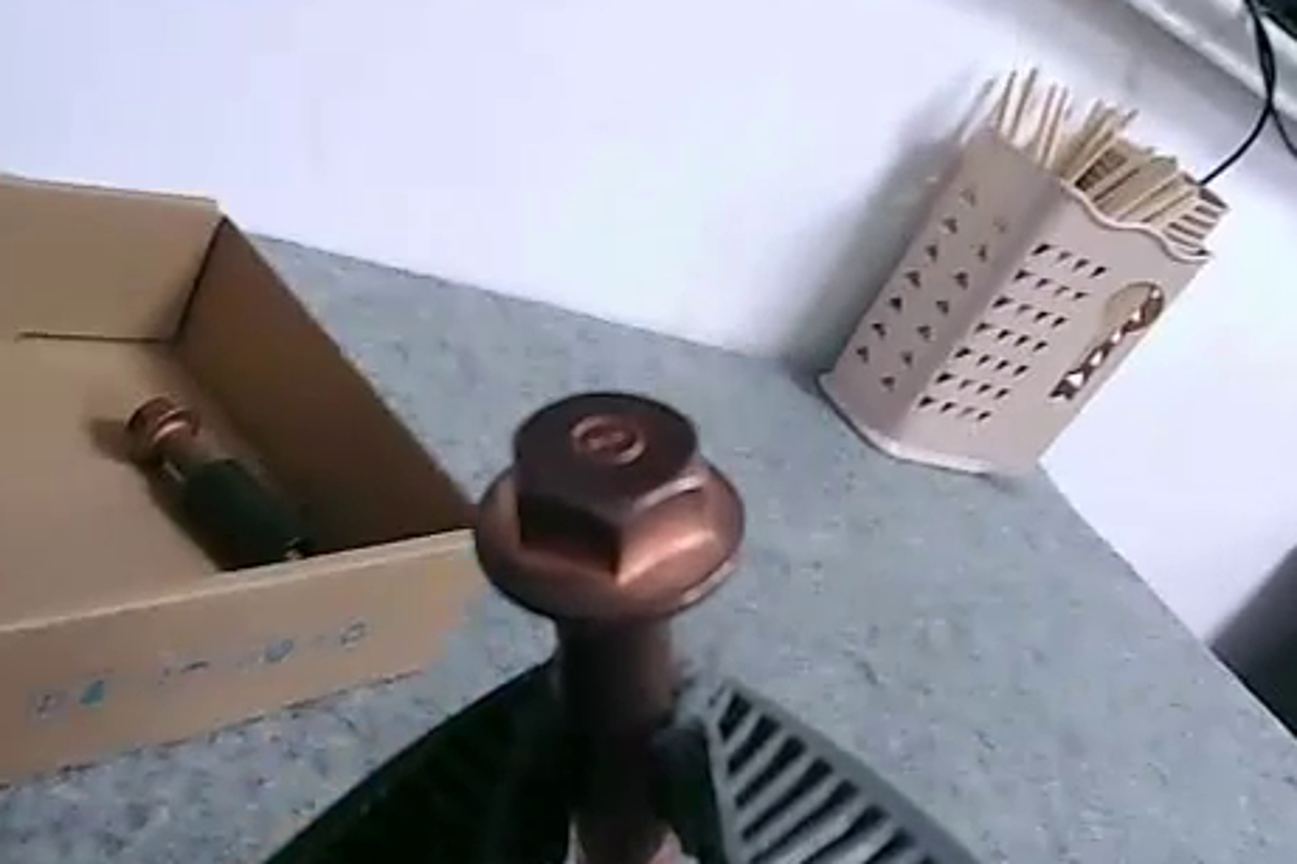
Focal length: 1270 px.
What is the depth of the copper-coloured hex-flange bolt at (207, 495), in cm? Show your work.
True size: about 2.0 cm
Endpoints: (187, 516), (241, 462)
Size in pixels = sqrt((241 - 187)^2 + (516 - 462)^2) = 76 px
Depth = focal length * true size / size in pixels = 1270 * 2.0 / 76 = 33.4 cm
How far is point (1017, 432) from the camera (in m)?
0.739
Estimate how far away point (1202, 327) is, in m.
0.832
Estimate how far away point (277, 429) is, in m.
0.373
